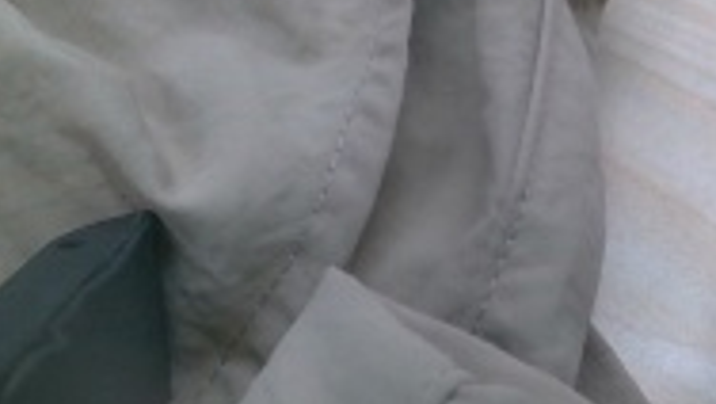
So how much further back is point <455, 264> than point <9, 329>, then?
2 centimetres
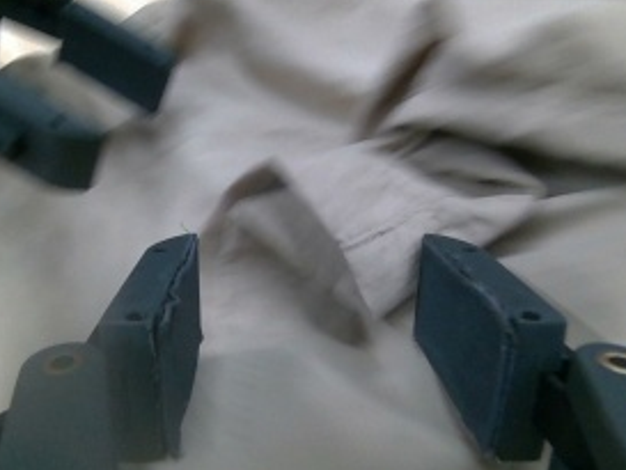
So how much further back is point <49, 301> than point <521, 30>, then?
3 centimetres
